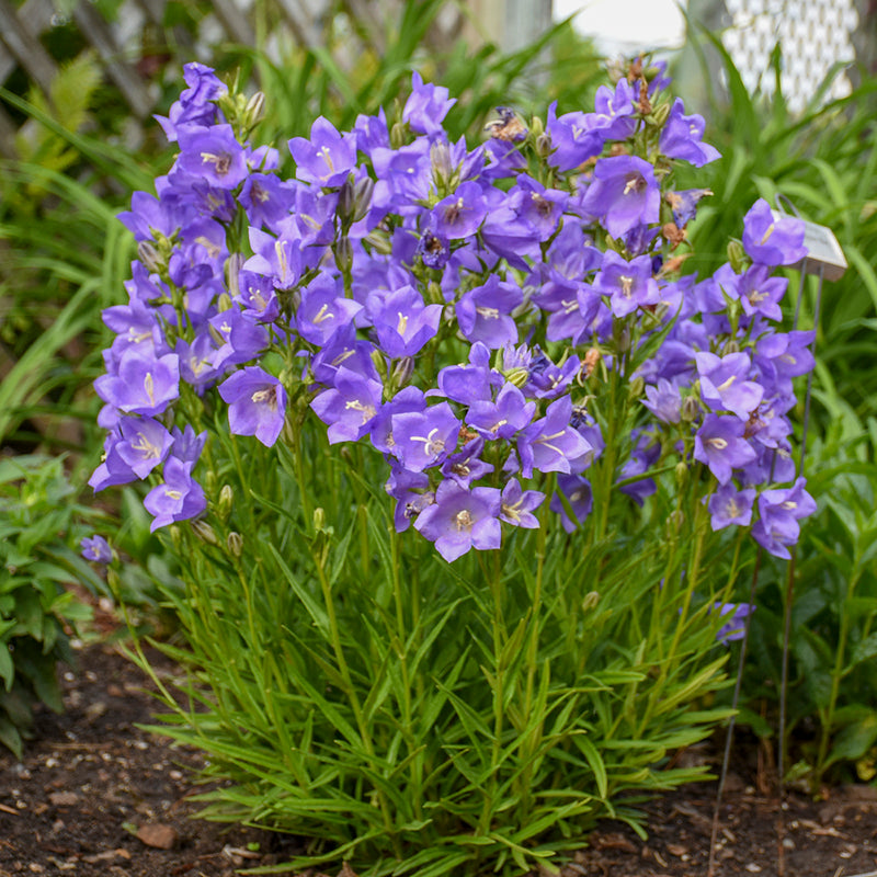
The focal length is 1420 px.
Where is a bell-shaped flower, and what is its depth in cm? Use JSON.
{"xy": [462, 520], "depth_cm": 68.7}
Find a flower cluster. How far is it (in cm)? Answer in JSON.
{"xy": [458, 310], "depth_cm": 73.7}
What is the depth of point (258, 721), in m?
0.812
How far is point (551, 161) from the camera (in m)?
0.775
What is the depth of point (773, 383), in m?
0.825
